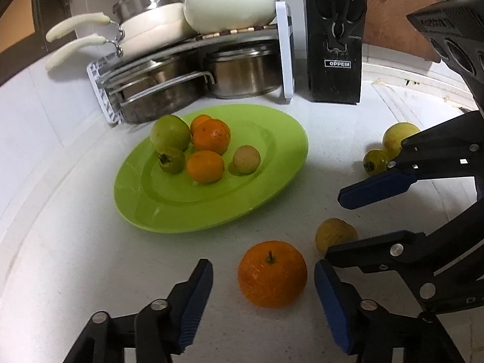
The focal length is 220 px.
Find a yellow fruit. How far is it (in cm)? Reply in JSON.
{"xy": [333, 232], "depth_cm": 13.6}
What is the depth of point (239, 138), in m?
0.253
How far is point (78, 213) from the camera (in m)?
0.212
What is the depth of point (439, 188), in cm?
17.7
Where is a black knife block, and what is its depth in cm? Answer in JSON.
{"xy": [333, 69], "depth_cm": 27.6}
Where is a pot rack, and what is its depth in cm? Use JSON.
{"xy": [106, 68], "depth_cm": 29.9}
